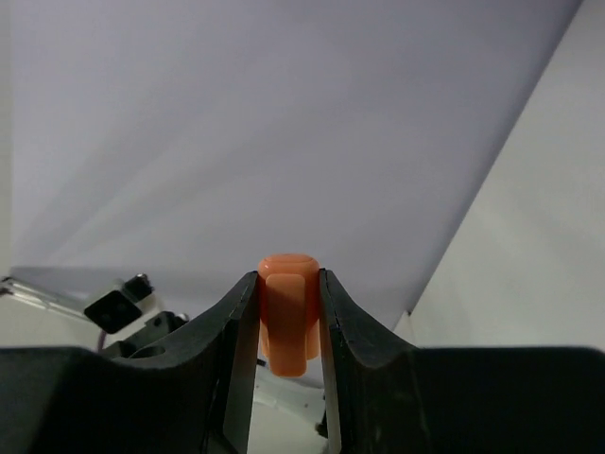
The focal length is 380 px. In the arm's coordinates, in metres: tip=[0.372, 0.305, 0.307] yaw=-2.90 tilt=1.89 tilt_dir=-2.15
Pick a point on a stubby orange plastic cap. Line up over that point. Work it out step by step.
Stubby orange plastic cap: at (286, 322)
Spot straight below the gripper: right of the image
Gap right in the image ≈ -0.012 m
Gap up in the image ≈ -0.019 m
Image right, in the arm's axes = (cos(yaw), sin(yaw)) = (cos(-2.90), sin(-2.90)) = (-0.971, -0.239)
Image up, in the arm's axes = (-sin(yaw), cos(yaw)) = (0.239, -0.971)
Move = gap right × image right + gap up × image up = -0.012 × (-0.971, -0.239) + (-0.019) × (0.239, -0.971) = (0.007, 0.021) m
Target = tip + move = (0.372, 0.305) + (0.007, 0.021) = (0.379, 0.326) m
Distance to move = √(0.007² + 0.021²) = 0.022 m
Lined up already (within 0.02 m)? 0.022 ≥ 0.02, so no
